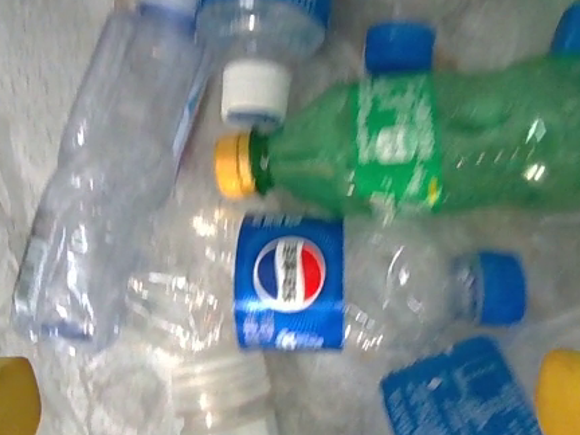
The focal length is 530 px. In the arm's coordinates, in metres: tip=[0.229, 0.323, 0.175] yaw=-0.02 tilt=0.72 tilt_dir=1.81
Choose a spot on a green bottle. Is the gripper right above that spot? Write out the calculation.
Green bottle: pixel (526, 134)
Going straight down, the gripper lands at: (360, 341)
Error right in the image: about 0.069 m
Error up in the image: about 0.073 m
Image right, in the arm's axes = (cos(yaw), sin(yaw)) = (cos(-0.02), sin(-0.02)) = (1.000, -0.020)
Image up, in the arm's axes = (-sin(yaw), cos(yaw)) = (0.020, 1.000)
Move = error right * image right + error up * image up = 0.069 * (1.000, -0.020) + 0.073 * (0.020, 1.000) = (0.070, 0.072) m
Target = tip + move = (0.229, 0.323) + (0.070, 0.072) = (0.299, 0.395) m
Distance to move = sqrt(0.070^2 + 0.072^2) = 0.100 m
Lined up (within 0.02 m)? 0.100 >= 0.02, so no
